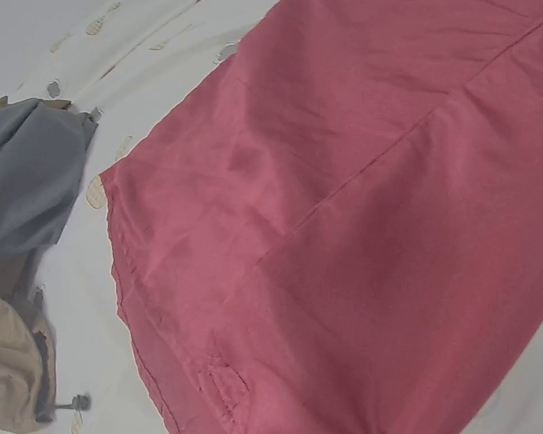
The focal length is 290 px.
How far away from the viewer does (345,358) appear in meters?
0.114

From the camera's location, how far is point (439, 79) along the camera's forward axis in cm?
17.2

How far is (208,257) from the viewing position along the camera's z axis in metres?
0.180

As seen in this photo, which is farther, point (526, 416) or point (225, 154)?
point (225, 154)

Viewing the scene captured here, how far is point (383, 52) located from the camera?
0.685ft

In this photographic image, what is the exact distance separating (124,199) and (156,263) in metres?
0.081

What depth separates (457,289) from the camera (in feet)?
0.345

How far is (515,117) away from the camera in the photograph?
0.431ft

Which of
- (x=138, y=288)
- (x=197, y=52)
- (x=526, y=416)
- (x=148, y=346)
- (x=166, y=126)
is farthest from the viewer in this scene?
(x=197, y=52)

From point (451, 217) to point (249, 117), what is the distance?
0.150m

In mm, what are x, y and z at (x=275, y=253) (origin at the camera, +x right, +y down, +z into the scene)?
(2, 18, 152)

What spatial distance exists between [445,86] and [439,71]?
18mm

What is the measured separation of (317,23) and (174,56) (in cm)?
22.0

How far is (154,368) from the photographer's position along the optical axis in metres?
0.165

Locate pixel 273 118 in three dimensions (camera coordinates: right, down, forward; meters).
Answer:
(-0.001, -0.067, 0.207)

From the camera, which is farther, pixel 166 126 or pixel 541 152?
pixel 166 126

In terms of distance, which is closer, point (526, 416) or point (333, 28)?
point (526, 416)

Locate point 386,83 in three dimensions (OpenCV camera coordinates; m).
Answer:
(0.071, -0.095, 0.189)

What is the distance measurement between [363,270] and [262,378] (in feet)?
0.229

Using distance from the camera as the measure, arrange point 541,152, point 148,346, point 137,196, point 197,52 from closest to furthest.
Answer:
point 541,152 → point 148,346 → point 137,196 → point 197,52

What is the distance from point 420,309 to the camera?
110 millimetres

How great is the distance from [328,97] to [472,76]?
0.323 feet

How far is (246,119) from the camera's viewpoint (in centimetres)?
21.3
